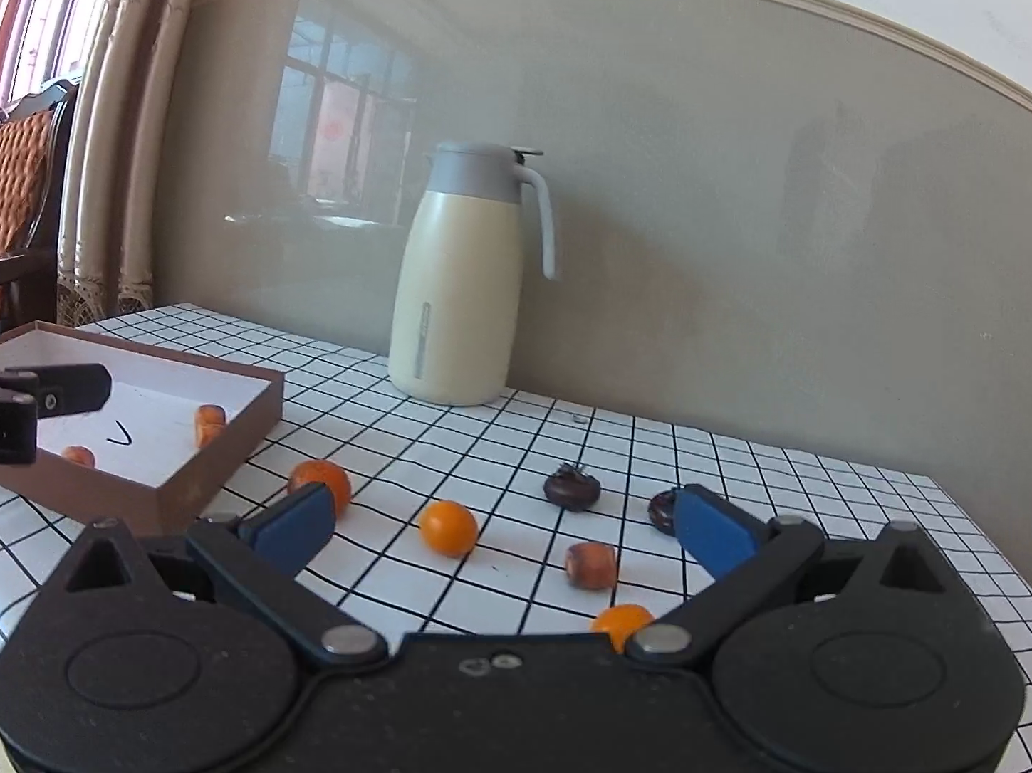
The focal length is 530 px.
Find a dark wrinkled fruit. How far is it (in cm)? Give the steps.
Position in the image: (570, 487)
Opposite edges: (550, 475), (594, 503)
Size in the image = sqrt((594 - 550)**2 + (503 - 475)**2) = 52 px
Physical size ~ 4.0 cm
Distance = focal length * physical size / size in the image = 530 * 4.0 / 52 = 40.8 cm
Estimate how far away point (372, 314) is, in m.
0.70
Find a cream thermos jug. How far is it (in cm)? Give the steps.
Position in the image: (459, 282)
Opposite edges: (455, 404), (500, 146)
Size in the image = sqrt((500 - 455)**2 + (404 - 146)**2) = 262 px
Physical size ~ 26.9 cm
Distance = focal length * physical size / size in the image = 530 * 26.9 / 262 = 54.4 cm
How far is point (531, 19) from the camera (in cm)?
56.8
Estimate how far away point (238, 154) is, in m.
0.71
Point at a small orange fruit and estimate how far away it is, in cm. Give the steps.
Position in the image: (447, 526)
Opposite edges: (419, 518), (476, 537)
Size in the image = sqrt((476 - 419)**2 + (537 - 518)**2) = 60 px
Physical size ~ 3.7 cm
Distance = focal length * physical size / size in the image = 530 * 3.7 / 60 = 32.7 cm
